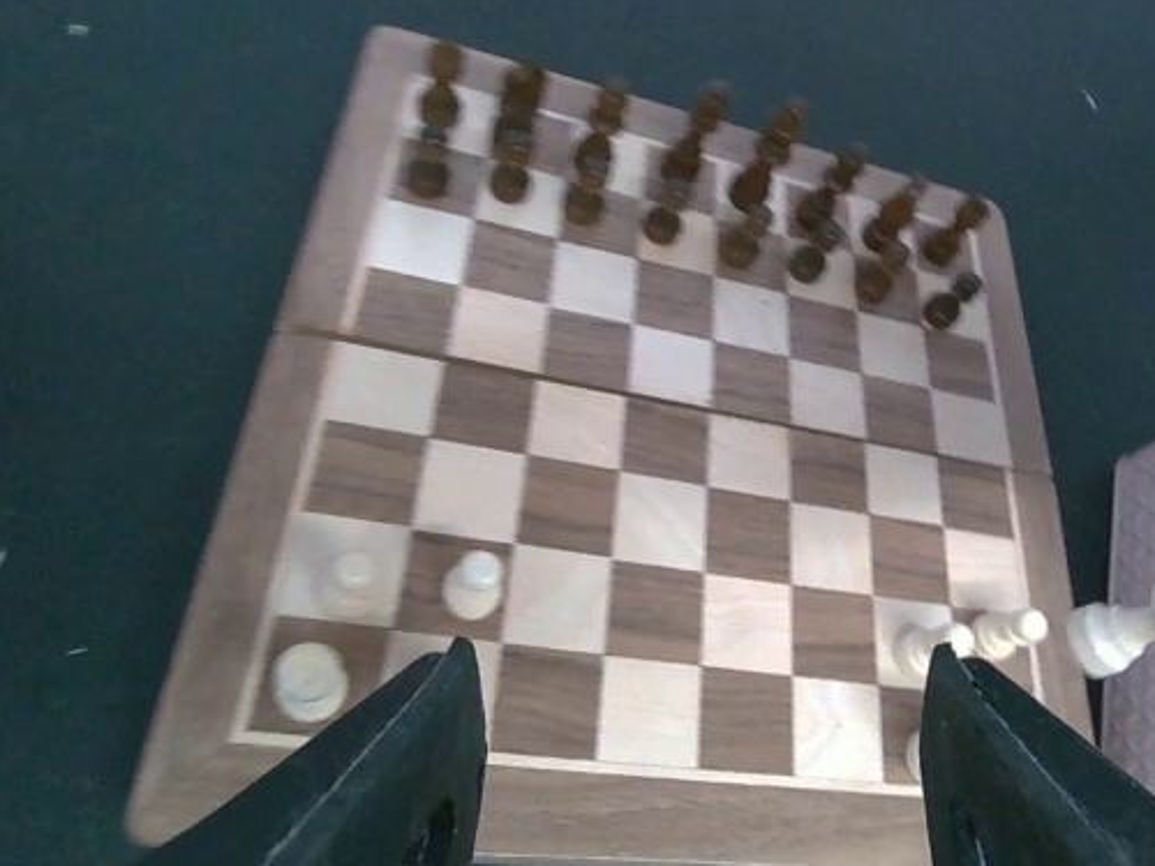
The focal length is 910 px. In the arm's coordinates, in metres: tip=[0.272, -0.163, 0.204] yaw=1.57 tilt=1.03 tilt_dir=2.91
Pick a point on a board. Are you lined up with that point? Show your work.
Board: at (652, 525)
Spot straight below the gripper: (459, 843)
Error right in the picture ≈ 0.045 m
Error up in the picture ≈ 0.093 m
Picture right, in the arm's axes = (cos(yaw), sin(yaw)) = (cos(1.57), sin(1.57)) = (0.001, 1.000)
Picture up, in the arm's axes = (-sin(yaw), cos(yaw)) = (-1.000, 0.001)
Move = error right × picture right + error up × picture up = 0.045 × (0.001, 1.000) + 0.093 × (-1.000, 0.001) = (-0.093, 0.045) m
Target = tip + move = (0.272, -0.163) + (-0.093, 0.045) = (0.179, -0.118) m
Length of the move = √((-0.093)² + 0.045²) = 0.103 m
Lined up (within 0.02 m)? 0.103 ≥ 0.02, so no
